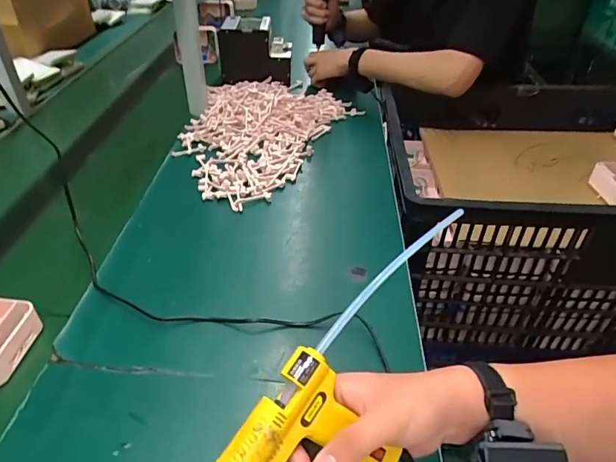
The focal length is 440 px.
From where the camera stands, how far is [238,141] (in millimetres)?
891

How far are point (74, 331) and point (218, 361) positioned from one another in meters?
0.184

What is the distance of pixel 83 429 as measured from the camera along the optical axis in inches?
17.24

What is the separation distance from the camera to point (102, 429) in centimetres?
44.0

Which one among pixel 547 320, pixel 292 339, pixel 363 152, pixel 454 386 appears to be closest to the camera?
pixel 454 386

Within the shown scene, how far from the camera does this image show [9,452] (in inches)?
16.11

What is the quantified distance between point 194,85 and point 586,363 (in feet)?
2.976

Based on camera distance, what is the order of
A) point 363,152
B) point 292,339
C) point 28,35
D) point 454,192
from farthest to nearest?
point 28,35 → point 363,152 → point 454,192 → point 292,339

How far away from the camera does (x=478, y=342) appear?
87.0 centimetres

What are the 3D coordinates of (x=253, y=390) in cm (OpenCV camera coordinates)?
(-6.1, 17.8, 49.0)

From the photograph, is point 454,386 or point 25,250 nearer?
point 454,386

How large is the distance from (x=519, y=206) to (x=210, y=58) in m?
1.075

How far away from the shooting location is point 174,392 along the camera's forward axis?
476 mm

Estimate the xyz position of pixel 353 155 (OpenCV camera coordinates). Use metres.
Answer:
(0.102, -0.173, 1.012)

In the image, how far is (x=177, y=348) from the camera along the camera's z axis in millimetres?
517

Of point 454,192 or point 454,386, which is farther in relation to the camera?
point 454,192

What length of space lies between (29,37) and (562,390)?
155.8cm

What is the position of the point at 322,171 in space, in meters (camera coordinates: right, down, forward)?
(0.028, -0.121, 0.900)

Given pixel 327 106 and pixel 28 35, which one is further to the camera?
pixel 28 35

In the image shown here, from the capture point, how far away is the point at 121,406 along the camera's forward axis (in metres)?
0.461

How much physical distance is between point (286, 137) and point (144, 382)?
58.3 cm

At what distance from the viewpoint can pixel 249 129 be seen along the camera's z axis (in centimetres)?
95.1

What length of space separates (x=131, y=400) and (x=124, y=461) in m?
0.064
